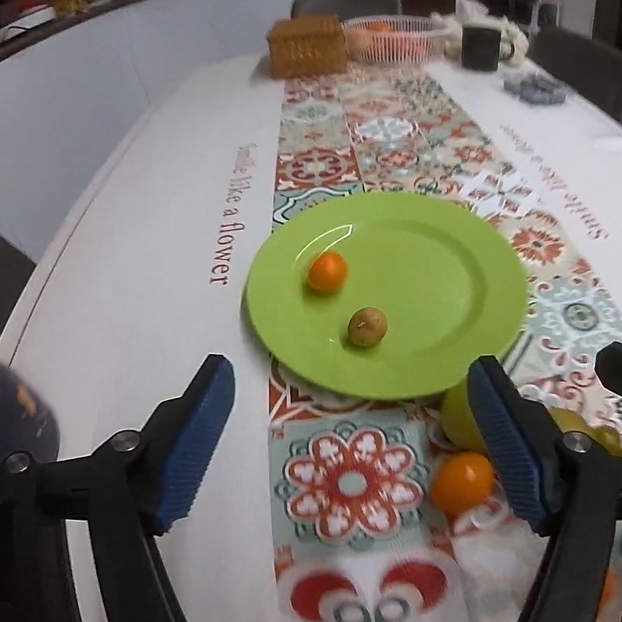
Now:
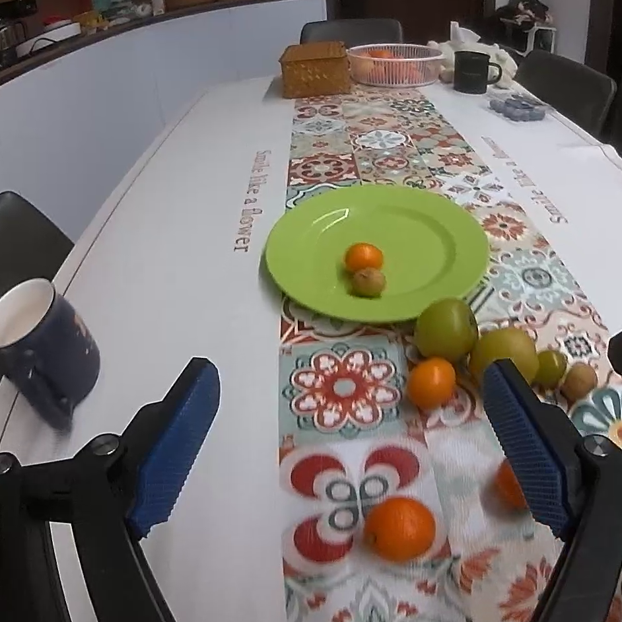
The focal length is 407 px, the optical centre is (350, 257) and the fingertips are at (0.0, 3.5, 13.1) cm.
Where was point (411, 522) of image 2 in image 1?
out of view
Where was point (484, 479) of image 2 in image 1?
[521, 591]
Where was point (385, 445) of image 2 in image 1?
[405, 559]
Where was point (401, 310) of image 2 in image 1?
[422, 378]
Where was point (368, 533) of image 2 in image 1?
out of view
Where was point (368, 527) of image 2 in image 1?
out of view
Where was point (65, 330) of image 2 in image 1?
[9, 412]
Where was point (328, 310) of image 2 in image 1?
[327, 380]
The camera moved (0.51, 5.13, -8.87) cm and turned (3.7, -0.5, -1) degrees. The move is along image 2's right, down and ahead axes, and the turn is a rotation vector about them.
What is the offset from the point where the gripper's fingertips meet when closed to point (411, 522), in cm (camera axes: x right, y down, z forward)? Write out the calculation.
In image 1: out of view, so can't triangulate
Depth ~ 18.1 cm
Right of the camera ~ 3.2 cm
Down from the camera ~ 14.1 cm
From the fingertips = (right, down, depth) - fingertips = (3.2, 14.1, 18.1) - (0.0, 3.5, 13.1) = (3.2, 10.6, 5.0) cm
If I closed now, would that point be between the fingertips? no
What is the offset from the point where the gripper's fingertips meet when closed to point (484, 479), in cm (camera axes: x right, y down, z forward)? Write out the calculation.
In image 1: (521, 591)
Lens distortion: too large to triangulate
Depth ~ 22.9 cm
Right of the camera ~ 8.8 cm
Down from the camera ~ 14.7 cm
From the fingertips = (right, down, depth) - fingertips = (8.8, 14.7, 22.9) - (0.0, 3.5, 13.1) = (8.8, 11.2, 9.8) cm
If I closed now, would that point be between the fingertips? no
